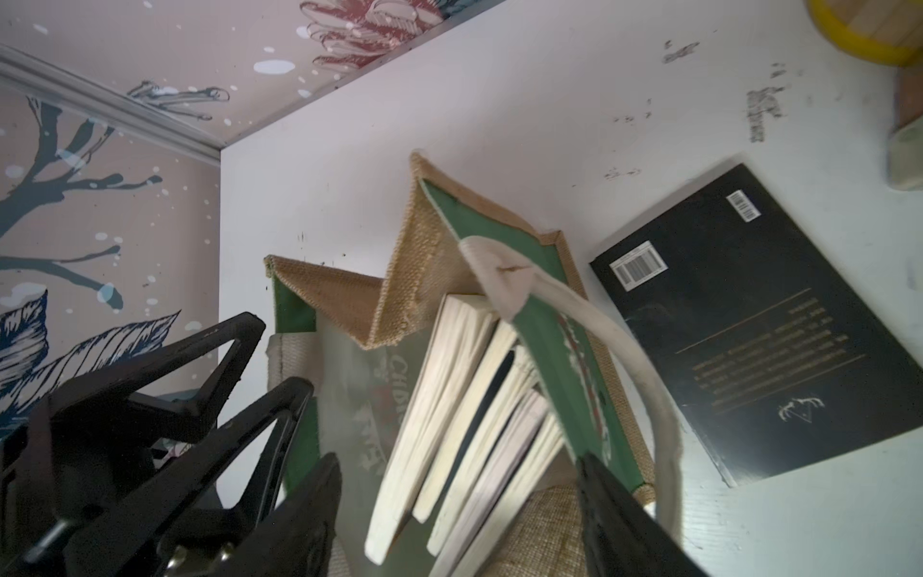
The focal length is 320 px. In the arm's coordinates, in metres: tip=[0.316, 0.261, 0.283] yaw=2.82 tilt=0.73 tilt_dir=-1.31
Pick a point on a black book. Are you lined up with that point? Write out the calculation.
Black book: at (793, 381)
Going straight down, the gripper lands at: (532, 407)
Error right in the image ~ 0.163 m
Error up in the image ~ 0.003 m
Image right, in the arm's axes = (cos(yaw), sin(yaw)) = (cos(2.82), sin(2.82)) = (-0.949, 0.316)
Image up, in the arm's axes = (-sin(yaw), cos(yaw)) = (-0.316, -0.949)
Move = error right * image right + error up * image up = 0.163 * (-0.949, 0.316) + 0.003 * (-0.316, -0.949) = (-0.156, 0.049) m
Goal = tip + move = (0.316, 0.261) + (-0.156, 0.049) = (0.160, 0.310) m
Distance to move = sqrt((-0.156)**2 + 0.049**2) = 0.164 m
Lined up (within 0.02 m)? 0.164 >= 0.02, so no
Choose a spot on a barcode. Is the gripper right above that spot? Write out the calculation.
Barcode: at (639, 265)
Going straight down, the gripper lands at: (532, 407)
Error right in the image ~ 0.063 m
Error up in the image ~ 0.095 m
Image right, in the arm's axes = (cos(yaw), sin(yaw)) = (cos(2.82), sin(2.82)) = (-0.949, 0.316)
Image up, in the arm's axes = (-sin(yaw), cos(yaw)) = (-0.316, -0.949)
Move = error right * image right + error up * image up = 0.063 * (-0.949, 0.316) + 0.095 * (-0.316, -0.949) = (-0.090, -0.070) m
Goal = tip + move = (0.316, 0.261) + (-0.090, -0.070) = (0.226, 0.191) m
Distance to move = sqrt((-0.090)**2 + (-0.070)**2) = 0.114 m
Lined up (within 0.02 m)? 0.114 >= 0.02, so no
